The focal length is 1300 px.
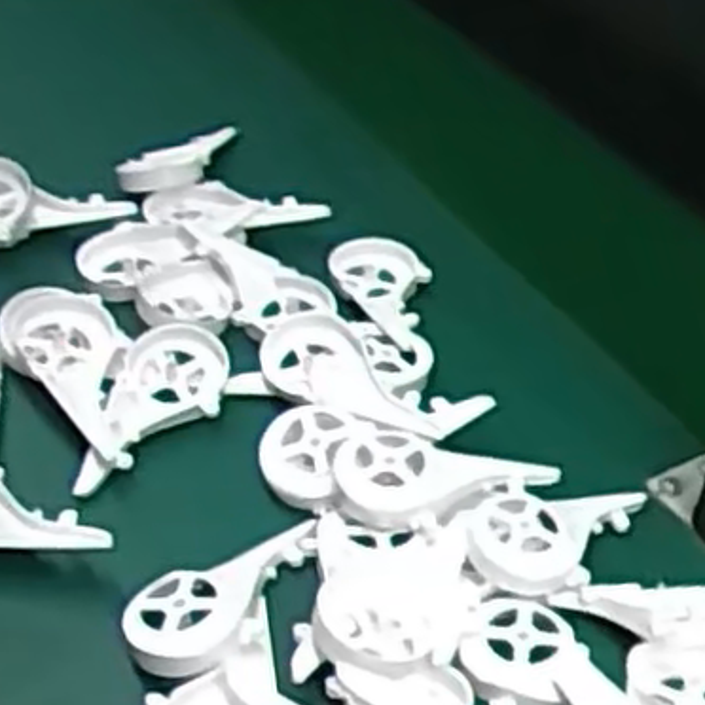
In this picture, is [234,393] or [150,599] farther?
[234,393]

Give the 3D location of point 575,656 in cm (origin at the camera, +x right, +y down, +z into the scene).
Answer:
(8.3, 11.3, 47.8)

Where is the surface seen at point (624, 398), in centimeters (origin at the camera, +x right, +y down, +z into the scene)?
(12.3, 2.1, 58.0)

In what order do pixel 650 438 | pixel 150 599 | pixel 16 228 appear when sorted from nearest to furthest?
1. pixel 150 599
2. pixel 650 438
3. pixel 16 228

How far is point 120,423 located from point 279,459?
0.068 m

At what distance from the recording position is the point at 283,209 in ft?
2.186

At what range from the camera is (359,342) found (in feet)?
1.924

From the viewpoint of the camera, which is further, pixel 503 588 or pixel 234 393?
pixel 234 393

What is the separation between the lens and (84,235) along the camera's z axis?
2.138ft

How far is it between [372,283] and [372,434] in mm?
136

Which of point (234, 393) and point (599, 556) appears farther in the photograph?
point (234, 393)

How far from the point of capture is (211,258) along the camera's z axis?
63.6 centimetres

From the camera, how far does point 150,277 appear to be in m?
0.632

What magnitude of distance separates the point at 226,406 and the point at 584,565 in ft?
0.566

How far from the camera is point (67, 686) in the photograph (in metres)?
0.463

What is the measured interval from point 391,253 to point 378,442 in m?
0.156

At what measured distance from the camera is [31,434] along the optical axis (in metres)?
0.556

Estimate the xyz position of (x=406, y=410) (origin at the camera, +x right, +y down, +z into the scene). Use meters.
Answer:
(0.023, 0.025, 0.556)

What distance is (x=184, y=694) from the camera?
0.452m

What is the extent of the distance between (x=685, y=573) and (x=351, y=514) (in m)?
0.136

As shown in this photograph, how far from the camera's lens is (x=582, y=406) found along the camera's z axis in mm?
567

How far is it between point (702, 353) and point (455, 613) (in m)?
0.491

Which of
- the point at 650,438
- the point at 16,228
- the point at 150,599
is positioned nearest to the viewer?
the point at 150,599
